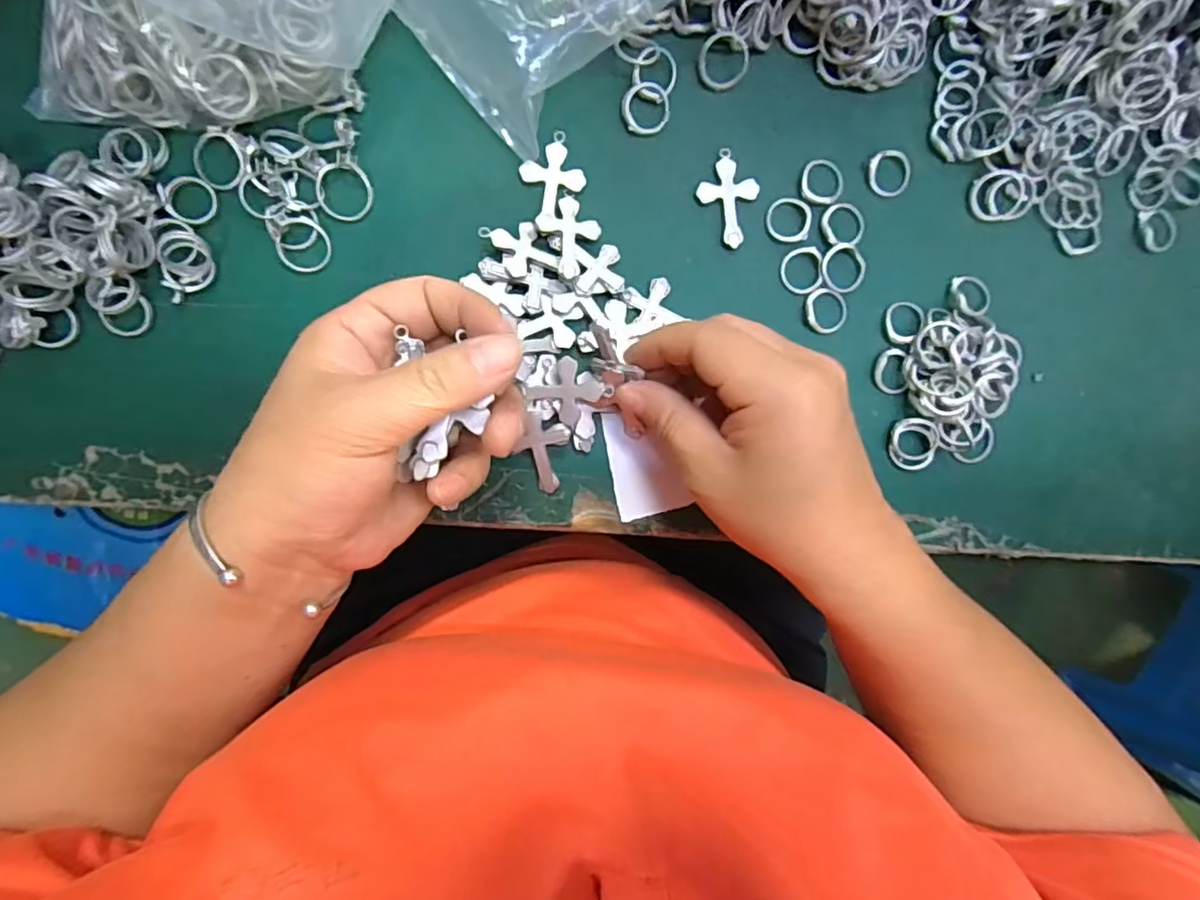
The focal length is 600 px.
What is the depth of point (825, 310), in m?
0.286
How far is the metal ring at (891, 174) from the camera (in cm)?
28.7
